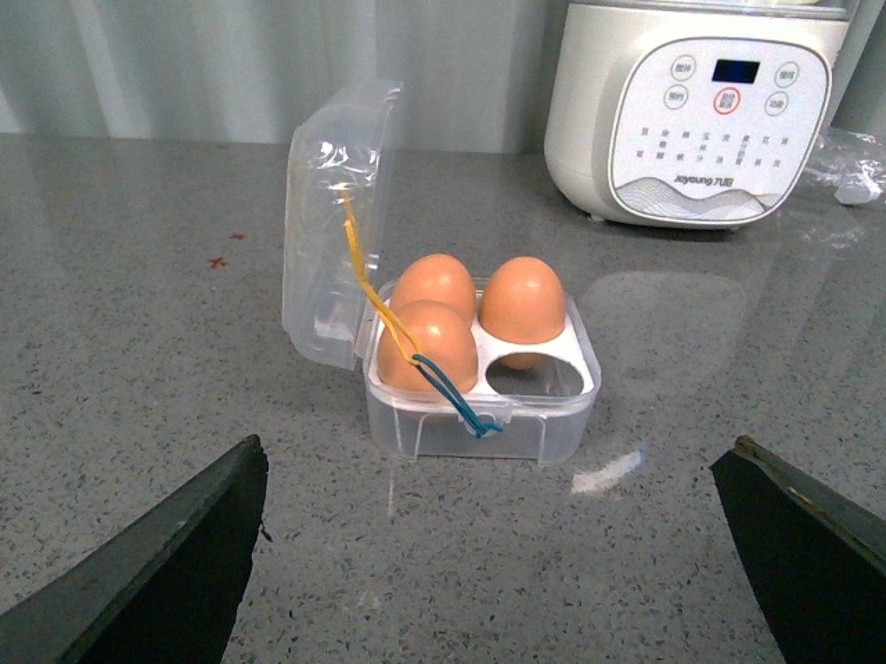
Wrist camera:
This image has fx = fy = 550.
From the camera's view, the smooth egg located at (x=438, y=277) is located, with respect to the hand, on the left.
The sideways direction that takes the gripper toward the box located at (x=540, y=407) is right.
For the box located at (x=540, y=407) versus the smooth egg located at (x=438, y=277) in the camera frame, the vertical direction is down.
